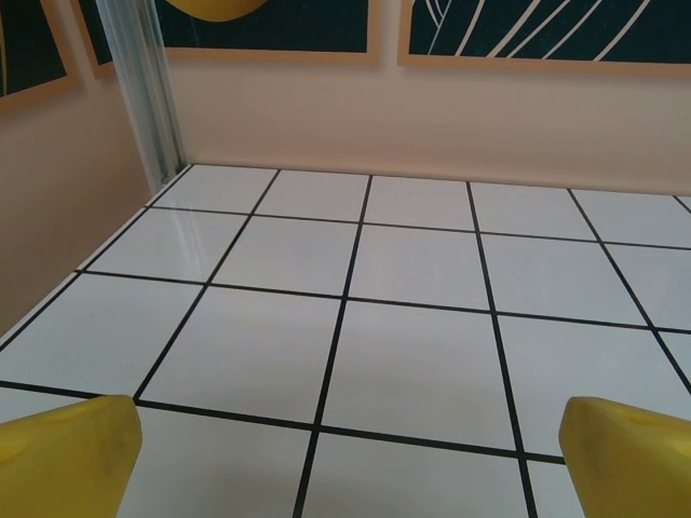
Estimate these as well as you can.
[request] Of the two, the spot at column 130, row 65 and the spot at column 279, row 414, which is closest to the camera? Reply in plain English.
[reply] Looks like the spot at column 279, row 414.
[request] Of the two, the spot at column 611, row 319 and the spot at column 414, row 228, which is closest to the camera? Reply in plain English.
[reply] Looks like the spot at column 611, row 319.
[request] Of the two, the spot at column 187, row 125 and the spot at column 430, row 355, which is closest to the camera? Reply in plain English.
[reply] Looks like the spot at column 430, row 355.
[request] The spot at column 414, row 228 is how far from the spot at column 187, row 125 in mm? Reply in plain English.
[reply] ~308 millimeters
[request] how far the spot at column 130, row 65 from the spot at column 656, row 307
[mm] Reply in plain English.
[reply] My estimate is 513 millimeters.
